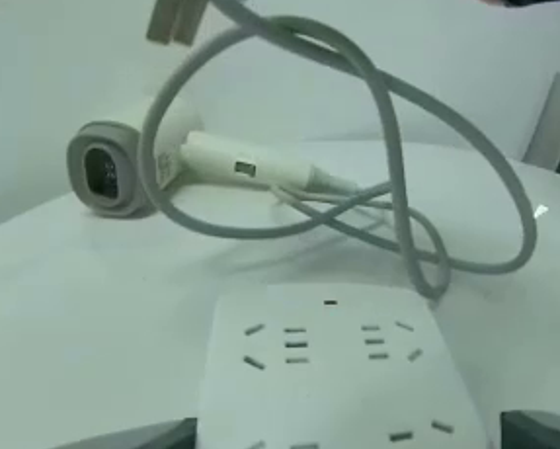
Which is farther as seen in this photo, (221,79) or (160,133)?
(221,79)

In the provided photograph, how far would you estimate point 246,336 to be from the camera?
10.4 cm

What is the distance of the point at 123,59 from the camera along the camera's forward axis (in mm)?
266

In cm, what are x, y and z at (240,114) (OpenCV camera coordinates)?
(-4.8, -12.9, 35.3)

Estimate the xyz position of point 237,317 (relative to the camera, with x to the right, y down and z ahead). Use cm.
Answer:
(-1.7, 3.5, 11.2)

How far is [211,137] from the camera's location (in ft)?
0.899

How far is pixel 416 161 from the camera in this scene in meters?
0.387

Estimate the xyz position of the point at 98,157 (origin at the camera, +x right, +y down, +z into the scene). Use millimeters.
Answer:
(-132, -51, 212)

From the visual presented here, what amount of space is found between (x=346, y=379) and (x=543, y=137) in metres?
1.303

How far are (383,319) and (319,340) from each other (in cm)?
2.6

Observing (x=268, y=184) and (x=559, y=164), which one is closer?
(x=268, y=184)

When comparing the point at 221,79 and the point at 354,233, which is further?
the point at 221,79

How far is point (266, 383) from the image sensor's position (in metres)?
0.090

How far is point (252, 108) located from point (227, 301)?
291 mm

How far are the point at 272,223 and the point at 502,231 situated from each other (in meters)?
0.216

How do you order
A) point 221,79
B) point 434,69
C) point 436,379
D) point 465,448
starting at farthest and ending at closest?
point 434,69 → point 221,79 → point 436,379 → point 465,448

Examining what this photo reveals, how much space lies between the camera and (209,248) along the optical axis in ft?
0.662

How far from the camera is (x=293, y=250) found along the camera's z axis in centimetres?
20.1

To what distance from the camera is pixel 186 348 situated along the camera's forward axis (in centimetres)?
13.4

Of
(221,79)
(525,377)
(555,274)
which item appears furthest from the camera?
(221,79)

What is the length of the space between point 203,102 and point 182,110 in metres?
0.056

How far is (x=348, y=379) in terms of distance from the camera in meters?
0.086
